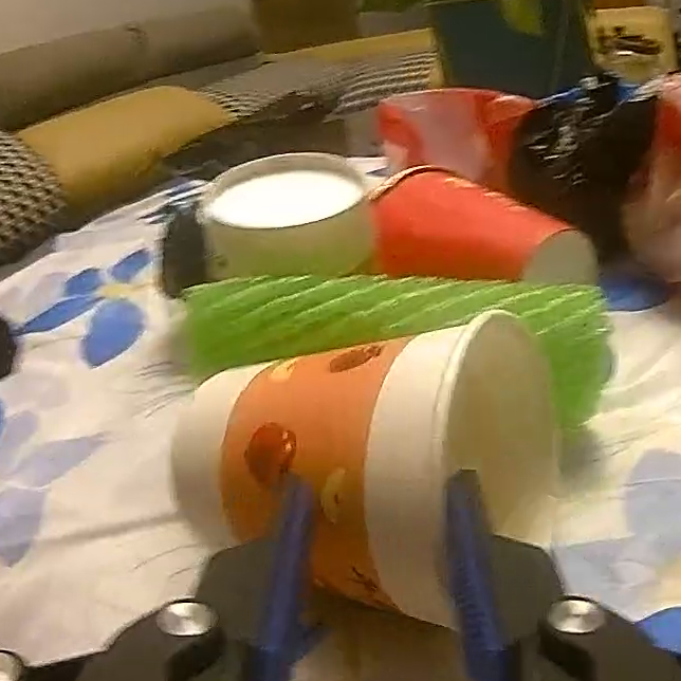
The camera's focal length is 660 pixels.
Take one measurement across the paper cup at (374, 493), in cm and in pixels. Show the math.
Real size: about 5.3 cm
Opposite edges: (343, 350), (401, 611)
Apparent size = sqrt((401 - 343)^2 + (611 - 350)^2) = 267 px
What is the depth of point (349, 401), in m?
0.12
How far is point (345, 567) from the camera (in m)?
0.12
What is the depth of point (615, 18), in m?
1.92
